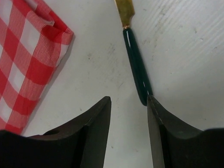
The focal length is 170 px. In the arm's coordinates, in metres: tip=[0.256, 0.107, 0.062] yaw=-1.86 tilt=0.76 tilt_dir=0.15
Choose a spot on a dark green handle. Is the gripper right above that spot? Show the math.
Dark green handle: at (136, 63)
Where the gripper would land: (140, 90)
Error right in the picture ≈ -0.004 m
Error up in the picture ≈ 0.028 m
Picture right, in the arm's axes = (cos(yaw), sin(yaw)) = (cos(-1.86), sin(-1.86)) = (-0.285, -0.958)
Picture up, in the arm's axes = (-sin(yaw), cos(yaw)) = (0.958, -0.285)
Move = error right * picture right + error up * picture up = -0.004 * (-0.285, -0.958) + 0.028 * (0.958, -0.285) = (0.028, -0.004) m
Target = tip + move = (0.256, 0.107) + (0.028, -0.004) = (0.284, 0.103) m
Length of the move = sqrt(0.028^2 + (-0.004)^2) = 0.028 m
Lined up (within 0.02 m)? 0.028 >= 0.02, so no
